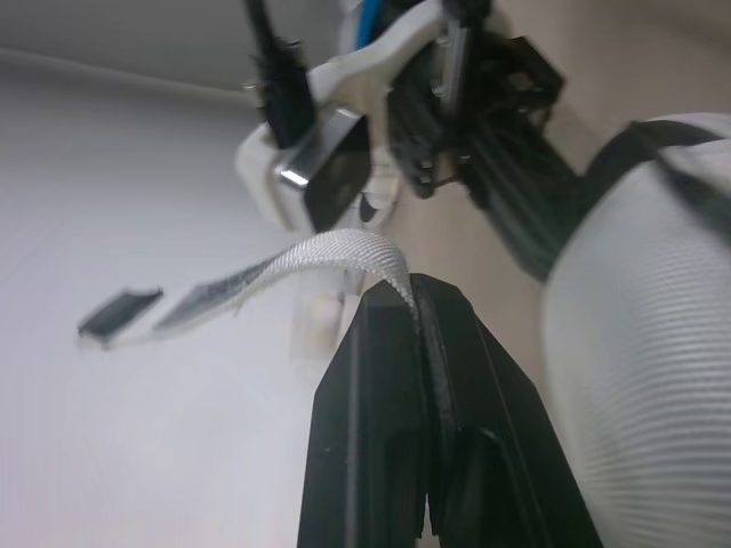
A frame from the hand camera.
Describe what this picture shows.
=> A black gripper holds a white woven strap with a dark tip in front of a pale surface, with blurry black and white mechanical parts and a ribbed whitish object nearby.
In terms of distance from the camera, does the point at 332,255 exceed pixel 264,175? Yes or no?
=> no
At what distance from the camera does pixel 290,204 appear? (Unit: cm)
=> 15.4
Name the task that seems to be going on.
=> Gripping and handling a strap.
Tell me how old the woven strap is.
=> The strap's age can't be told from this photo.
